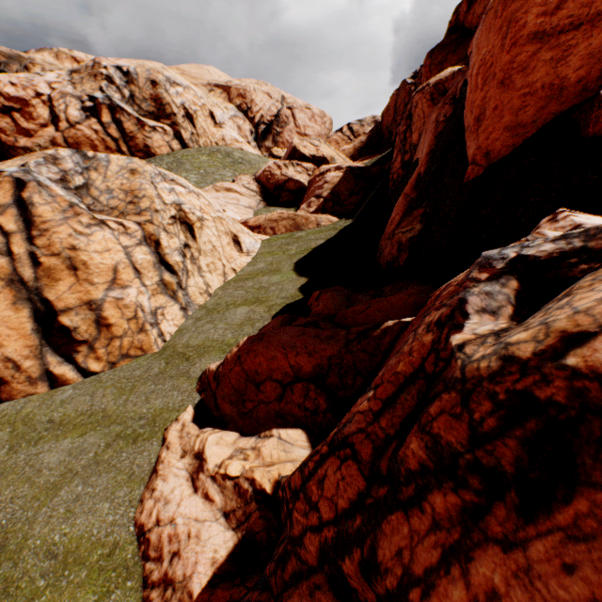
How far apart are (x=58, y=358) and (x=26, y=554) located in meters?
6.10

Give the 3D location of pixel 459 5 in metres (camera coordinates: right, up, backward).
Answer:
(13.33, 24.88, -25.31)

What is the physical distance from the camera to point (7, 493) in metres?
6.88

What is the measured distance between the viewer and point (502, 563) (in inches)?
68.5

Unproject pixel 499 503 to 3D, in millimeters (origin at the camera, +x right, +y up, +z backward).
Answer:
(1230, -1259, -1870)

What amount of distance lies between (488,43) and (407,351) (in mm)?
8616

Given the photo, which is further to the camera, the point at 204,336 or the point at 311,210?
the point at 311,210

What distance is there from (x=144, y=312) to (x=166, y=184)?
668 cm

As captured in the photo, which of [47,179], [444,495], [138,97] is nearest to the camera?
[444,495]

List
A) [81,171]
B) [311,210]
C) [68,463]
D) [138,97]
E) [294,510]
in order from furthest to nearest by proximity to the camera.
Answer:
[138,97] > [311,210] > [81,171] > [68,463] > [294,510]

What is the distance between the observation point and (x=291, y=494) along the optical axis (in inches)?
148

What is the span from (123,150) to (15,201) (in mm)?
43282

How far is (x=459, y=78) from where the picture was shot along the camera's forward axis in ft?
40.1

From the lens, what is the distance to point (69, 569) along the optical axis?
531 centimetres

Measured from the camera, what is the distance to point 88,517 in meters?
6.05

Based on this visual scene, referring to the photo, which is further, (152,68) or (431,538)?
(152,68)

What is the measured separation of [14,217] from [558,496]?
14.8 m

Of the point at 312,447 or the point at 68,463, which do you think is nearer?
the point at 312,447

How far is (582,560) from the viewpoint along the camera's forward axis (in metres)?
1.44

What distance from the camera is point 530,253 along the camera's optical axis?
3.16 metres

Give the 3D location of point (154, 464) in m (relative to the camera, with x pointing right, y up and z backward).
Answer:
(-3.35, -3.74, -6.90)

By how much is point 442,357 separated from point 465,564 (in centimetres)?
145

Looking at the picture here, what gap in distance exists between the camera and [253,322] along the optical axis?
38.3ft
